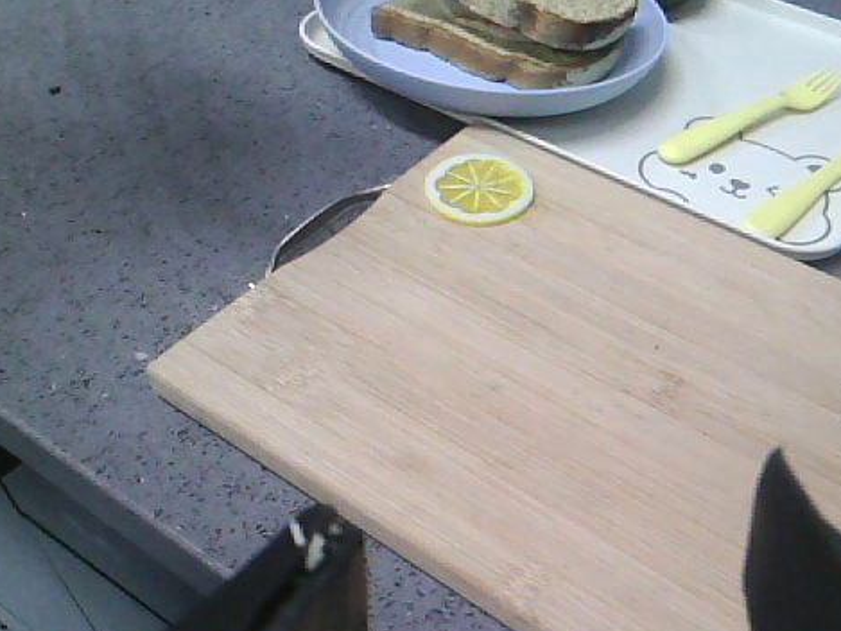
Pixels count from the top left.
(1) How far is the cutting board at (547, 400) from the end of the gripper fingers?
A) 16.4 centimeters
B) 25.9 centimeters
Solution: B
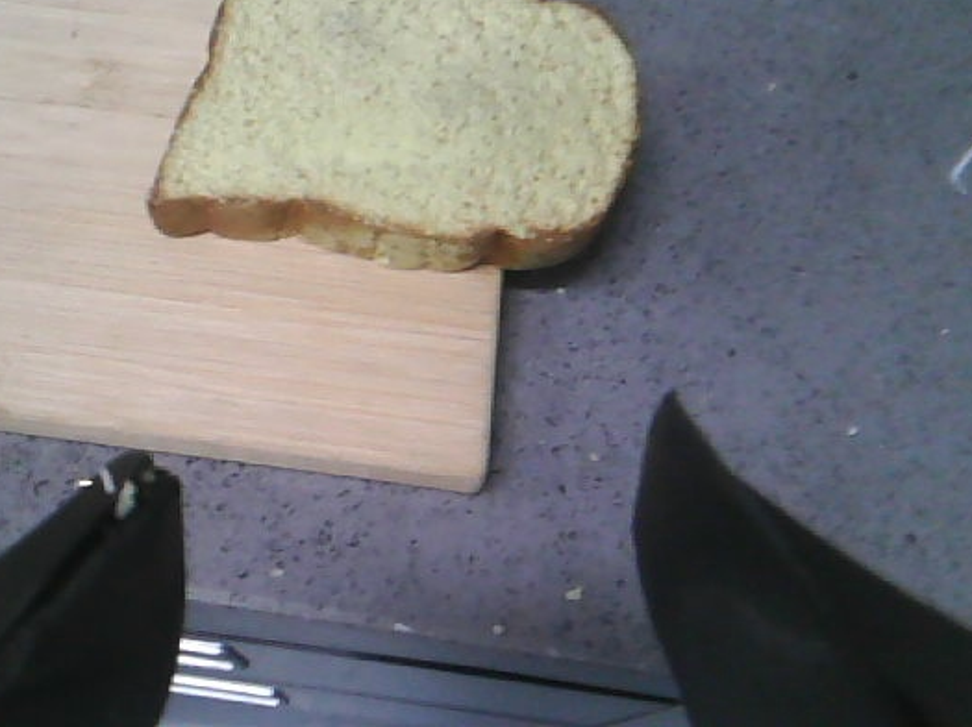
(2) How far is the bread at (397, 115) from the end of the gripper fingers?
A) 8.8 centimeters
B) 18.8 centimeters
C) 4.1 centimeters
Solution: B
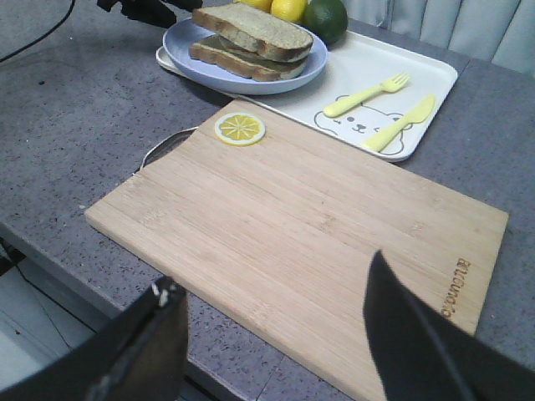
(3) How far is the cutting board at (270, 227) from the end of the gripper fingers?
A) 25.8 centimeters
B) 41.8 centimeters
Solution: A
